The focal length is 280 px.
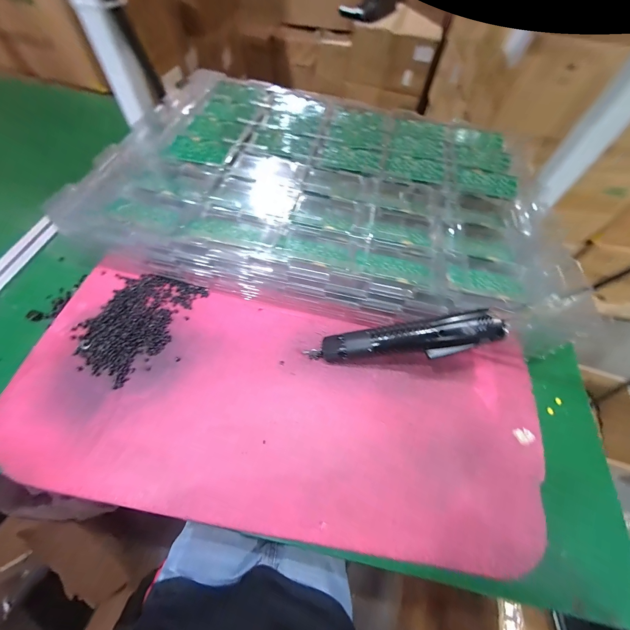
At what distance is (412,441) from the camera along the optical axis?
316 mm

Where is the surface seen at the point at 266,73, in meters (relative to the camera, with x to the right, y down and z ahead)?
(-0.304, -1.520, 1.778)

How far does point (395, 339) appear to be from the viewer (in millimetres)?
320

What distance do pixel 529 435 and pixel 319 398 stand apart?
249mm

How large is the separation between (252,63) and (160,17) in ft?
3.00

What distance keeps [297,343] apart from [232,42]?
1767mm

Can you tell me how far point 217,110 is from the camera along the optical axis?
0.51 meters

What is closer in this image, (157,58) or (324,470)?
(324,470)

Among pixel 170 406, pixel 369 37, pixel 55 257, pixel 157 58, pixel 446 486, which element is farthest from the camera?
pixel 369 37

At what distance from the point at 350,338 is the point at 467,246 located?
215 mm

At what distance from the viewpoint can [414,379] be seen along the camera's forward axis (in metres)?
0.36

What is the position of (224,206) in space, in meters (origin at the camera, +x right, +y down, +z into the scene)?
(-0.128, -0.152, 0.397)

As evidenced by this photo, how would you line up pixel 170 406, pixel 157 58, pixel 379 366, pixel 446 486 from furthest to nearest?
pixel 157 58 → pixel 379 366 → pixel 170 406 → pixel 446 486

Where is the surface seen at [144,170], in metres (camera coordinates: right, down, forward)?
(-0.262, -0.222, 0.434)

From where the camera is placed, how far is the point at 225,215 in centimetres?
39.2

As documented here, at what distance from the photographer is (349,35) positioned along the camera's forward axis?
1.75 meters

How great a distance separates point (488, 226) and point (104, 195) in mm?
554

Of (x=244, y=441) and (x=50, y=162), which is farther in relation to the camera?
(x=50, y=162)

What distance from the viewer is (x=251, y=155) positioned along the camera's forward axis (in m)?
0.45

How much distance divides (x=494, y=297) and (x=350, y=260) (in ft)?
0.57

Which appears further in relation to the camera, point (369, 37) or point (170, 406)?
point (369, 37)

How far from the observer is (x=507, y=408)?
0.34 meters

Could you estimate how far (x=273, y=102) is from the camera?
0.55m
